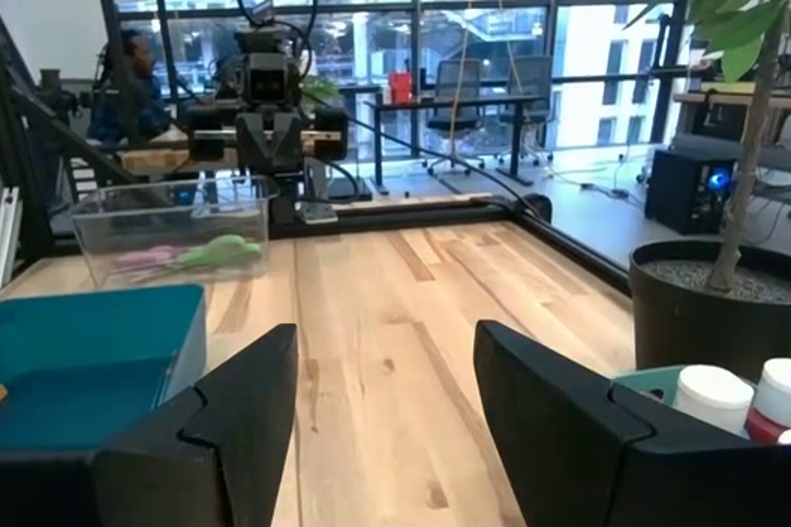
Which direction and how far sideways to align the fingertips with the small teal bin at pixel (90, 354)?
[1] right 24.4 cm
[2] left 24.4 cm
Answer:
2
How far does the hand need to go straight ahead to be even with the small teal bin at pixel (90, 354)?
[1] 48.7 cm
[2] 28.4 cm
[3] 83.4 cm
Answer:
2
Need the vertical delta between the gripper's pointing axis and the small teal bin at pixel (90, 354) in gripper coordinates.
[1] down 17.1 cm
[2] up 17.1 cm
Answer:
1
